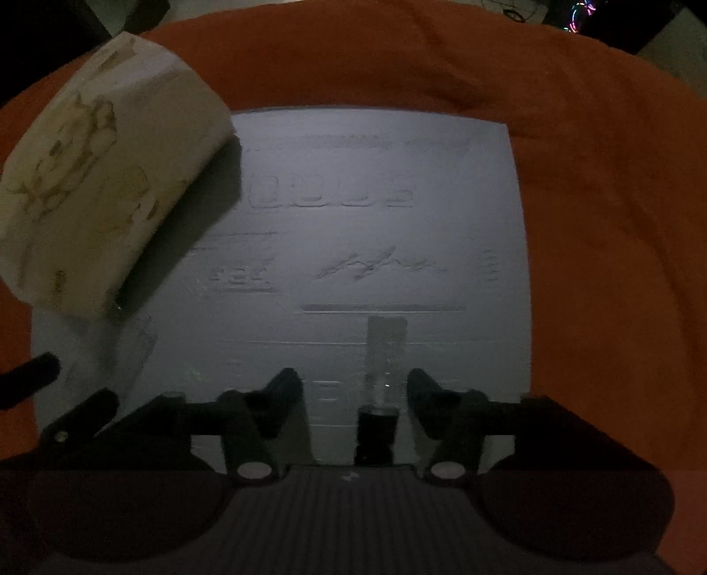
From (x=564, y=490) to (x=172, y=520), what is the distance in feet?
0.22

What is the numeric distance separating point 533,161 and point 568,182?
35 mm

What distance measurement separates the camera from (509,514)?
0.133ft

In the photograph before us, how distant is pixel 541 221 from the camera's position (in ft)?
0.69

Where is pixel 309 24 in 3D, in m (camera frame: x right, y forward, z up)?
(-0.047, 0.226, 0.262)

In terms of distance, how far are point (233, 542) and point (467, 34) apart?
1.197ft

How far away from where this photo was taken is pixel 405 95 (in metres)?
0.22

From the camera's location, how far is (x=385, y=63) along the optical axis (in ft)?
0.72

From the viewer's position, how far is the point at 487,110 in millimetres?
215

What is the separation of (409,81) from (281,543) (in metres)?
0.28

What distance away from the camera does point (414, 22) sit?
226 millimetres

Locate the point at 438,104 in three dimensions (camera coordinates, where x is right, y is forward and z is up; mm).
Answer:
(62, 216, 153)

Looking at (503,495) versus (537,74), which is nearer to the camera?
(503,495)

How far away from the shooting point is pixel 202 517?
0.132 ft

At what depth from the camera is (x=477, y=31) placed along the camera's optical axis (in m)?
0.22

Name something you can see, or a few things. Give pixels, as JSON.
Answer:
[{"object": "board", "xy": [397, 176]}, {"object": "table", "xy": [596, 220]}, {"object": "black cap", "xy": [378, 429]}]

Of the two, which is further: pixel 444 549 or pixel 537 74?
pixel 537 74
